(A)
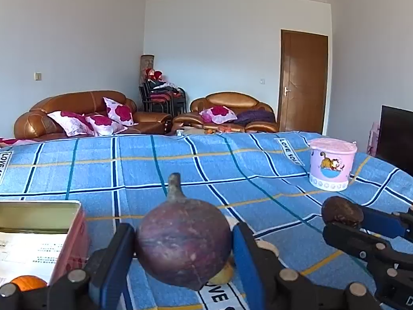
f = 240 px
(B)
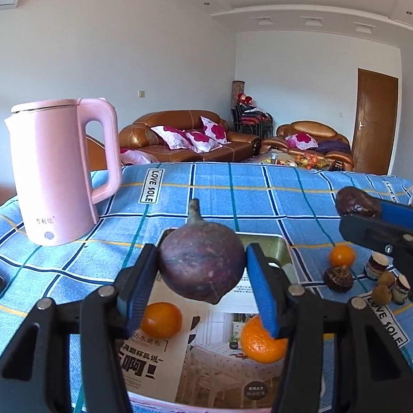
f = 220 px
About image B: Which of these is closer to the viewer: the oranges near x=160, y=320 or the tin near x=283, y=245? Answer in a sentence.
The oranges is nearer the lens.

